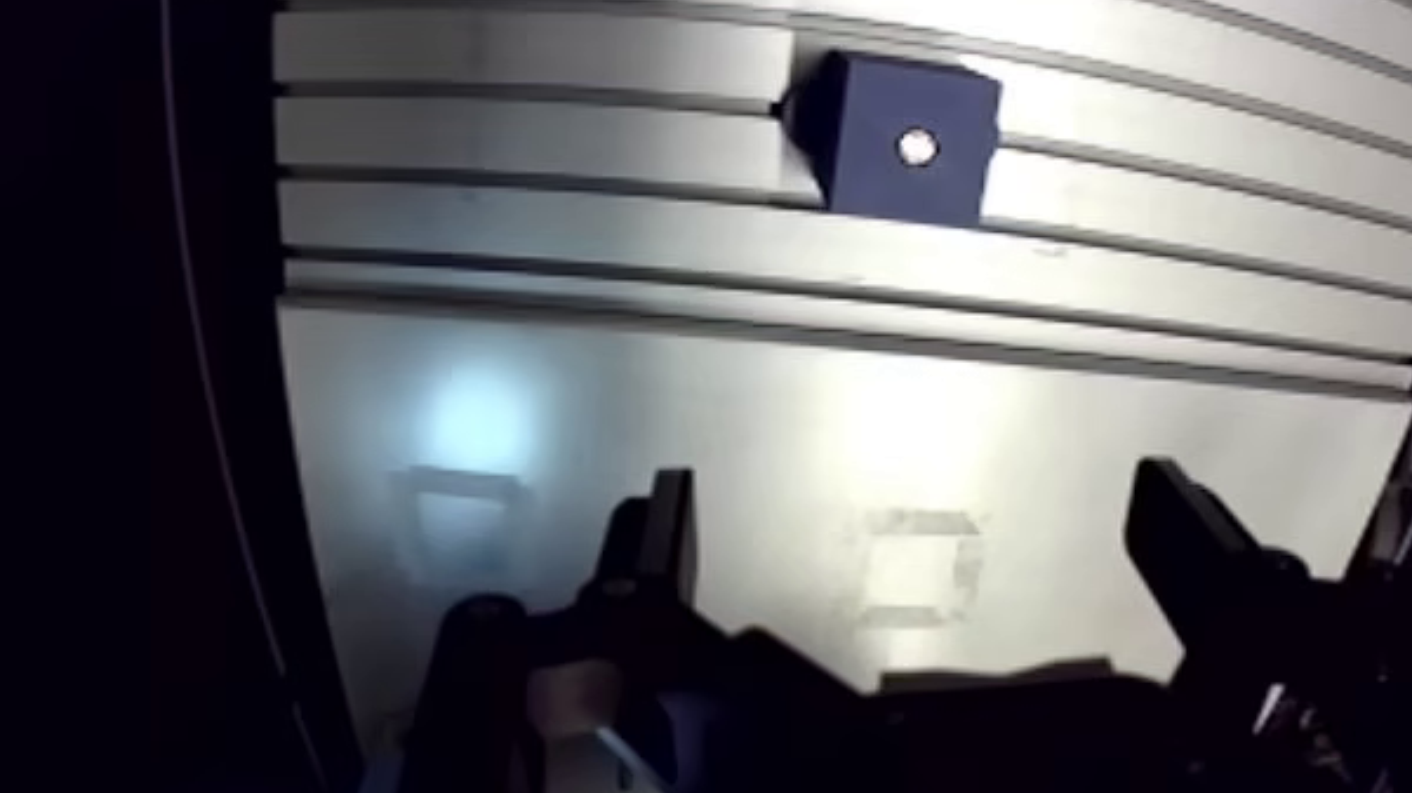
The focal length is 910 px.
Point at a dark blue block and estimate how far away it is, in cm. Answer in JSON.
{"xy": [876, 100], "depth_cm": 40.0}
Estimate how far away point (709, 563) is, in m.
0.584
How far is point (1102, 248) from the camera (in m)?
0.508
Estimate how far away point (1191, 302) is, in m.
0.523
